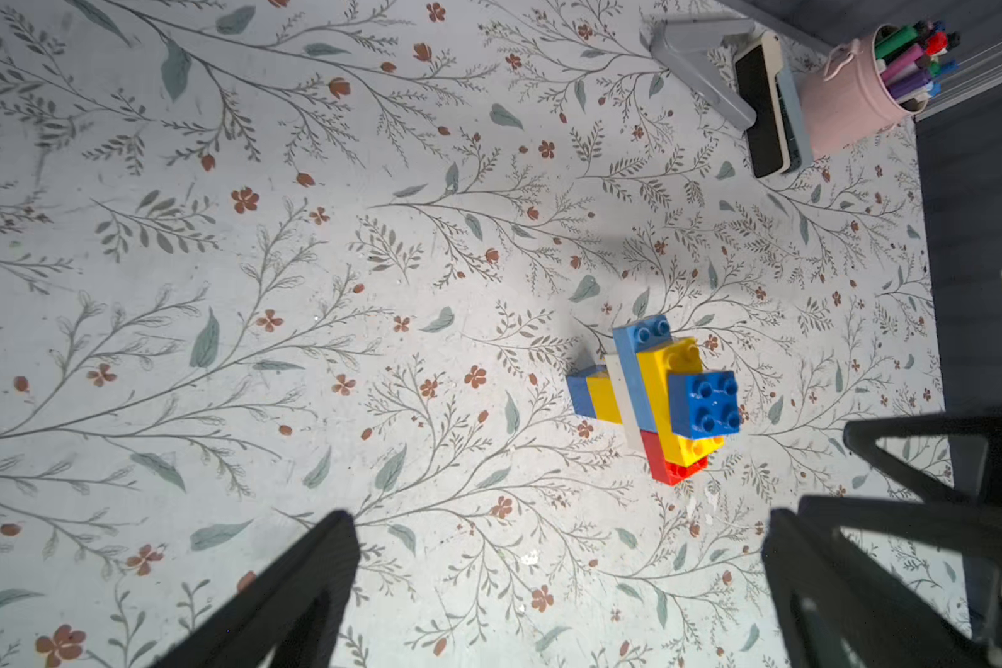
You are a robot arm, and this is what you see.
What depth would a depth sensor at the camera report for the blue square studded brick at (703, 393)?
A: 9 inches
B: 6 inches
A
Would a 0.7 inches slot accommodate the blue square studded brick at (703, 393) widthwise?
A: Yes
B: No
B
